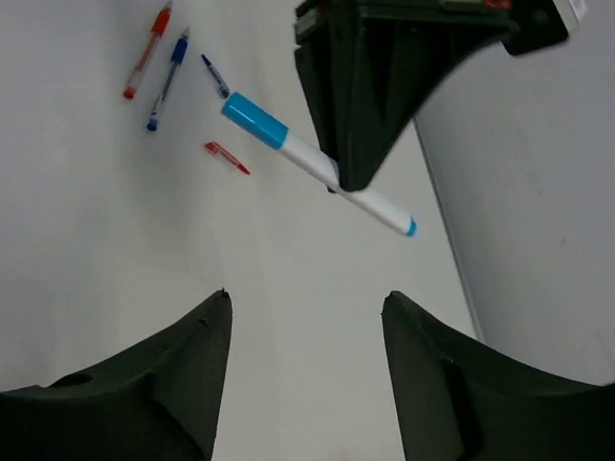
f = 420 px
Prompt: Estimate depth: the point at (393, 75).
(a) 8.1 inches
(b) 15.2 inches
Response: (a)

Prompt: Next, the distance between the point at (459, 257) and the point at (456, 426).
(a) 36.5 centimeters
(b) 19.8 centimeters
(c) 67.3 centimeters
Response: (c)

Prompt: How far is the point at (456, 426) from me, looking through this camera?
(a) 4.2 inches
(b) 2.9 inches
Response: (b)

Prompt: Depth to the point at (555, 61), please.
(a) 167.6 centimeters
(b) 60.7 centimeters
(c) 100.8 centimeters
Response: (b)

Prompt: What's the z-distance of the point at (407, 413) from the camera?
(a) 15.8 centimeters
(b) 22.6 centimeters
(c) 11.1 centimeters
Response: (c)

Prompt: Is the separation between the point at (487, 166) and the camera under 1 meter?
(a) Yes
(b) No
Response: (a)

